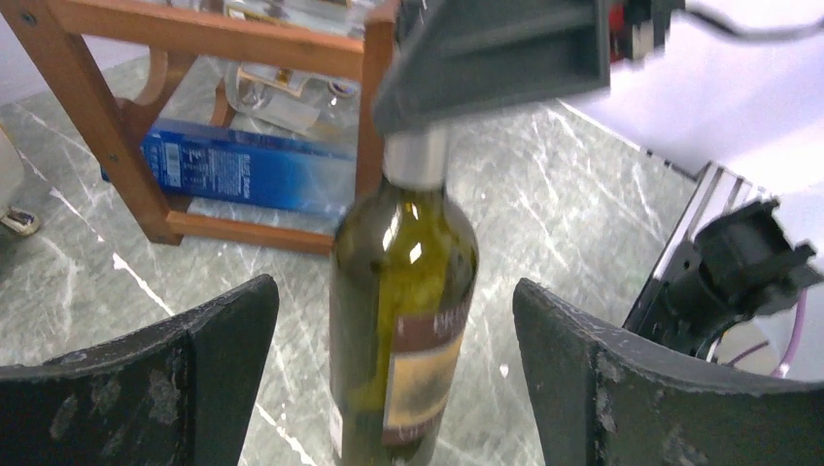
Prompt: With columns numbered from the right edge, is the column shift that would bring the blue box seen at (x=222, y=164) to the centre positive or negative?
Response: Negative.

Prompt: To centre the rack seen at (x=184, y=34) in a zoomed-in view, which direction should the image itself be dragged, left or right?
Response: Right.

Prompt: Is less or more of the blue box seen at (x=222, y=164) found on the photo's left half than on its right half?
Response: More.

